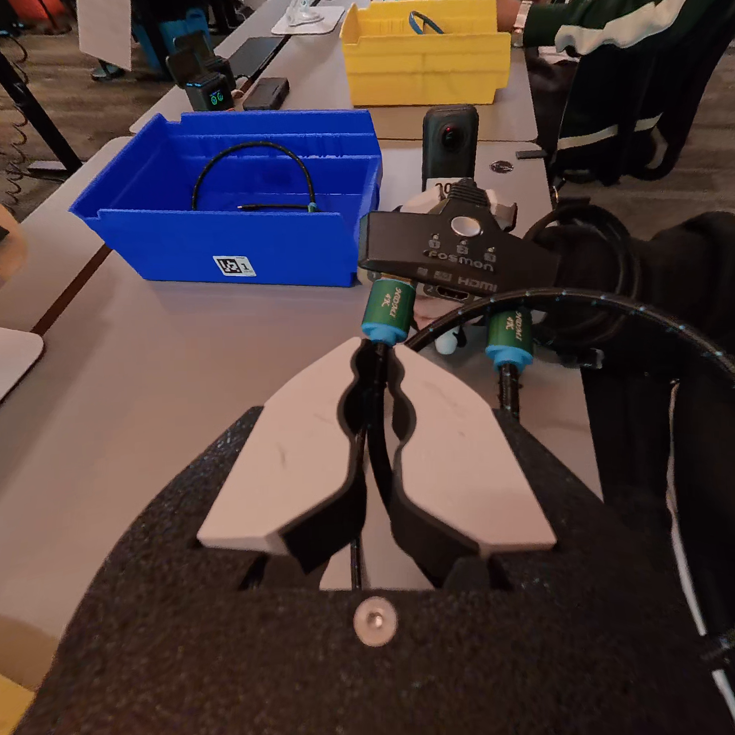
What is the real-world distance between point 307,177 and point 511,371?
41.6 cm

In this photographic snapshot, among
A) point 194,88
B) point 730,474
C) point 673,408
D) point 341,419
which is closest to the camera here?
point 341,419

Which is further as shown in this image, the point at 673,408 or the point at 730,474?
the point at 673,408

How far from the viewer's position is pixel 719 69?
2.35m

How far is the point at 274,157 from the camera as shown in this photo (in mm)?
499

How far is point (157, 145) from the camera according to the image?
18.94 inches

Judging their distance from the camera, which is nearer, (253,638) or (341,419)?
(253,638)

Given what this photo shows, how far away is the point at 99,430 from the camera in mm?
346

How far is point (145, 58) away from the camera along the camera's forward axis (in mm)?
3082

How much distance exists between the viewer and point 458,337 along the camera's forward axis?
32.2 cm

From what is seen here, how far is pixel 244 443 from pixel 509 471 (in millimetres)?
59

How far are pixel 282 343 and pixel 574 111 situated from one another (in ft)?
3.36

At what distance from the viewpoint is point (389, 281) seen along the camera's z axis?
159 mm

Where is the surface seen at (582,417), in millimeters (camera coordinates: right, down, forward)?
(192, 45, 311)

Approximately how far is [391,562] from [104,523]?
9.30 inches

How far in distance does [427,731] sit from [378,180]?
506 millimetres

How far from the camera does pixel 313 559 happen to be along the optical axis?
0.227ft

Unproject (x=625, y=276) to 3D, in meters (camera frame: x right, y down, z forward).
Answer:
(0.231, -0.081, 0.315)

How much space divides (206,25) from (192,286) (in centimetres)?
352.6

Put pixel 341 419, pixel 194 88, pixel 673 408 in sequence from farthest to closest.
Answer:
pixel 194 88 > pixel 673 408 > pixel 341 419

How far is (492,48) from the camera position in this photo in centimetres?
60.0

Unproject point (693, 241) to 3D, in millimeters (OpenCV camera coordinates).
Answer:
(310, -118, 332)

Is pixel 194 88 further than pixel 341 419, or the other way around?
pixel 194 88
